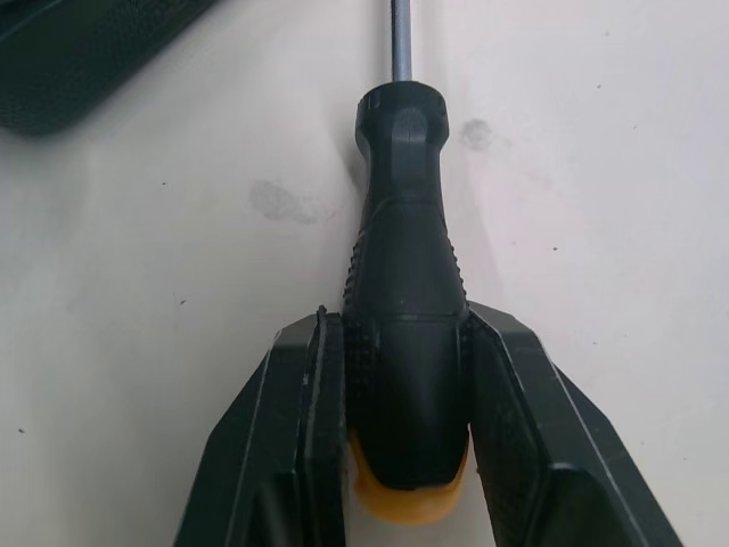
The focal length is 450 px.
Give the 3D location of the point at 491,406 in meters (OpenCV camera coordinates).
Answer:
(0.020, 0.021, 0.071)

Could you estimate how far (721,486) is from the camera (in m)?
0.093

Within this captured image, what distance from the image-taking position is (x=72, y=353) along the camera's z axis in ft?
0.315

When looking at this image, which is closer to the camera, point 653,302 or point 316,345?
point 316,345

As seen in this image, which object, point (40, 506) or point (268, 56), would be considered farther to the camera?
point (268, 56)

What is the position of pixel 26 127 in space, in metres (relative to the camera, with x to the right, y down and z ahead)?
(-0.080, -0.034, 0.105)

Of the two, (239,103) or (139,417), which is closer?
(139,417)

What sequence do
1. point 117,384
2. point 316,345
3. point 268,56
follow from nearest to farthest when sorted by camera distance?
point 316,345 < point 117,384 < point 268,56

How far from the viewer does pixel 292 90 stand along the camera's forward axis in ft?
0.375

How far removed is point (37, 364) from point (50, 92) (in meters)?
0.061

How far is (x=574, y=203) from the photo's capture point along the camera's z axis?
0.111m

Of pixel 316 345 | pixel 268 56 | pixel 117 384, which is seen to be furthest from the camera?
pixel 268 56

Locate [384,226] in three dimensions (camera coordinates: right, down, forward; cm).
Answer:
(0.4, -0.9, 9.0)

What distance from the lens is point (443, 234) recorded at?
0.091m

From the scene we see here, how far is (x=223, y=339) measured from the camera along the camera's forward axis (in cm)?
9.6

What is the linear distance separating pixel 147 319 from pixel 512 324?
0.076 m

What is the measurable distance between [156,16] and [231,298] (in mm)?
74

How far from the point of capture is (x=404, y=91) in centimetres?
9.7

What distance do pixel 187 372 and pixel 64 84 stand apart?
0.238 ft

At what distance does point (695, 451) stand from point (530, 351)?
2.37 inches

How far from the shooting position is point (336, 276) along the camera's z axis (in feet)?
0.327

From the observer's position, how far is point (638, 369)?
0.101 m

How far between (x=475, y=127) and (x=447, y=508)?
89mm
